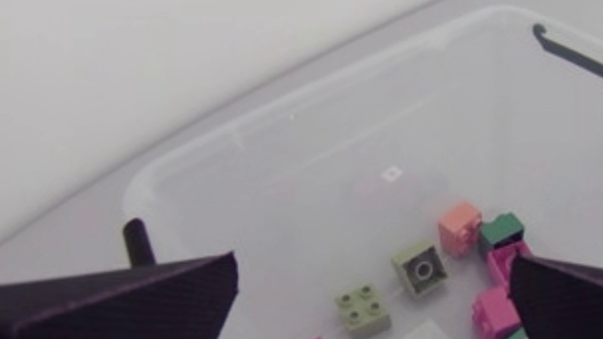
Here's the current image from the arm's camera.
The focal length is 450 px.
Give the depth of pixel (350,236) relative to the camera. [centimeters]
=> approximately 30.5 cm
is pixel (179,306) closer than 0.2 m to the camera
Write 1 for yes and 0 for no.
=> 1
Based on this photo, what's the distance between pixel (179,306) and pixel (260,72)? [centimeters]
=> approximately 57.2 cm
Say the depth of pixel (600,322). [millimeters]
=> approximately 61 mm
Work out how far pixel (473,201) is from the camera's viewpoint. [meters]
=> approximately 0.377 m
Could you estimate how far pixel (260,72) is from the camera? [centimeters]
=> approximately 63.0 cm
